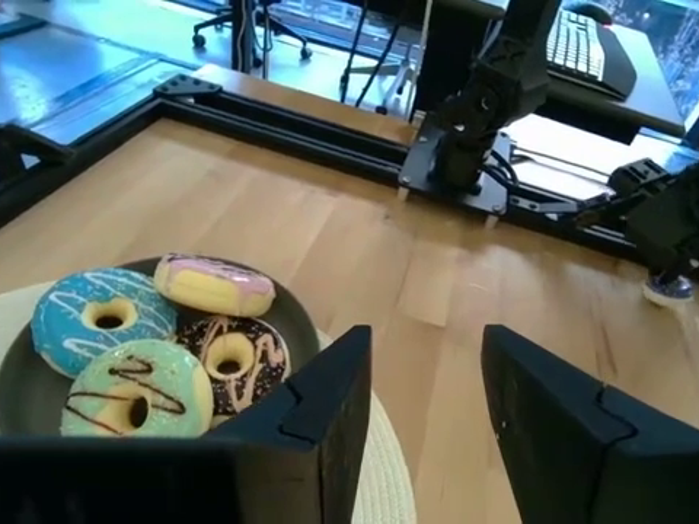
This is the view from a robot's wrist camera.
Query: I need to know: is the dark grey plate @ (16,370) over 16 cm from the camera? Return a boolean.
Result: true
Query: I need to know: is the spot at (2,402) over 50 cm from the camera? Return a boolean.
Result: false
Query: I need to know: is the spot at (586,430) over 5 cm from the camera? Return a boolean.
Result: true
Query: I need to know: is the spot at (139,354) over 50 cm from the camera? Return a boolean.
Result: false
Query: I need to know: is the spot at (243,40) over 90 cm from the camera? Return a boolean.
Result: true
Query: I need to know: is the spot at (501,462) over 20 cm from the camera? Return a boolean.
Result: true
